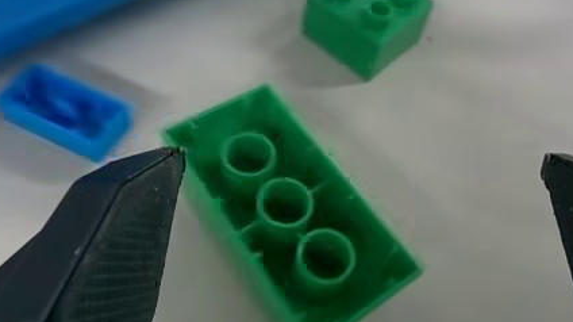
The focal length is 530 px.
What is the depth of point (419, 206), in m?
0.150
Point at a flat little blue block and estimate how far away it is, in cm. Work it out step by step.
Pixel: (62, 106)
Endpoints: (9, 85), (122, 137)
Size in the image = sqrt((122 - 9)^2 + (137 - 85)^2) = 124 px
True size: about 3.4 cm
Distance = focal length * true size / size in the image = 530 * 3.4 / 124 = 14.5 cm
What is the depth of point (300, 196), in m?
0.130
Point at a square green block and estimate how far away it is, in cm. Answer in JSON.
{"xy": [366, 12], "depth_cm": 17.6}
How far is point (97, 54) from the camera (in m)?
0.175
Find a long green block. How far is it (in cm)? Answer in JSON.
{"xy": [292, 214], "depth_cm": 13.6}
